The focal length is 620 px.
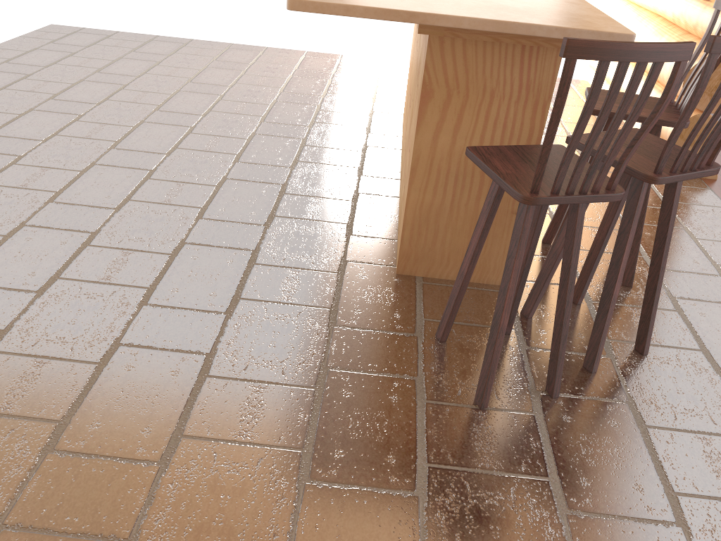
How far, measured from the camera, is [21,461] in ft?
6.36

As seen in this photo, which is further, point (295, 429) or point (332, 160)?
point (332, 160)

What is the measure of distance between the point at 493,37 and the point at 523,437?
1.46 metres

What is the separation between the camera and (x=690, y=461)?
218 cm

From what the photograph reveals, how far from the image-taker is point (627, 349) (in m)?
2.70

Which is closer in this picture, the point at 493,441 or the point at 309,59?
the point at 493,441

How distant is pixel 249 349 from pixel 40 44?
17.0ft

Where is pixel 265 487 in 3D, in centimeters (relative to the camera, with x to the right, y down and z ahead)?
(-29, 67, 193)

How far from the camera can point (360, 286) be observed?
2942 millimetres

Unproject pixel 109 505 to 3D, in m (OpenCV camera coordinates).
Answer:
(-0.74, 0.69, 1.83)

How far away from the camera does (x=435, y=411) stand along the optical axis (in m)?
2.28

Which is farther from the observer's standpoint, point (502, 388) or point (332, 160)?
point (332, 160)

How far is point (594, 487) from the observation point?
2044mm

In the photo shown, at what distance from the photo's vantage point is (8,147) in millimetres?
3950

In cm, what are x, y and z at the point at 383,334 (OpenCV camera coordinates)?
(10, 27, 264)

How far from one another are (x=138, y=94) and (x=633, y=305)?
4074 mm

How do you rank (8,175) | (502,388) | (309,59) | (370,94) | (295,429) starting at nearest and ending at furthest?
(295,429), (502,388), (8,175), (370,94), (309,59)

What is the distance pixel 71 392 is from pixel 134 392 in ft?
0.70

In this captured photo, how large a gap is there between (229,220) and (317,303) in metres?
0.89

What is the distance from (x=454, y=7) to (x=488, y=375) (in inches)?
52.6

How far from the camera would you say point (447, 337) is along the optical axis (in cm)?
262

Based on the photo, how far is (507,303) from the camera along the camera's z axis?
214 centimetres

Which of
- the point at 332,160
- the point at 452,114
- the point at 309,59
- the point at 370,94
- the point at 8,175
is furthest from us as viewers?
the point at 309,59
